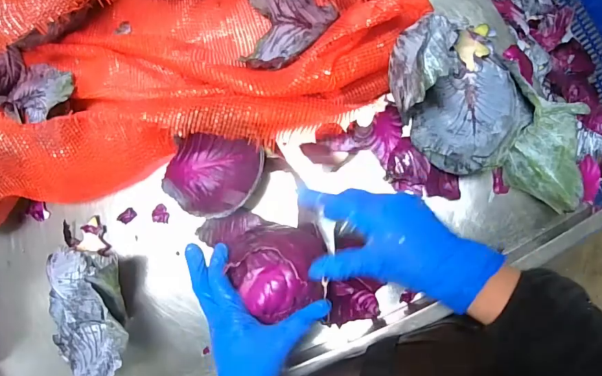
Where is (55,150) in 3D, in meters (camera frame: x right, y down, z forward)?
(-0.302, -0.052, 0.455)

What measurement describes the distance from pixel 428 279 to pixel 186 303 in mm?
342

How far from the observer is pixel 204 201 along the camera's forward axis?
1.683 ft

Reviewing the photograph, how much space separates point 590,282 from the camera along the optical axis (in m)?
1.400

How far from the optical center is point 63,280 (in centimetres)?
48.8

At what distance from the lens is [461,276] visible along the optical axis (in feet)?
1.035

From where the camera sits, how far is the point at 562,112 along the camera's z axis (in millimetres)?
402

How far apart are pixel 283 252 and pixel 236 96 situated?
178 millimetres

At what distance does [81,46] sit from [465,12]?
0.539m

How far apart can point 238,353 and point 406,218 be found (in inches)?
7.78

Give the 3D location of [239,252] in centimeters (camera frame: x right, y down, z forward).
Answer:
(-6.2, 6.4, 41.3)

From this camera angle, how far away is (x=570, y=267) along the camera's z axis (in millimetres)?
1339

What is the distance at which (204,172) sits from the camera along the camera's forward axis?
20.51 inches

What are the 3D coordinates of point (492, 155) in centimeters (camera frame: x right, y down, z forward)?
(20.9, -3.9, 42.7)

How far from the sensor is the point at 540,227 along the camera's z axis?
0.492m

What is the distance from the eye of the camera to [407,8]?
0.411 meters
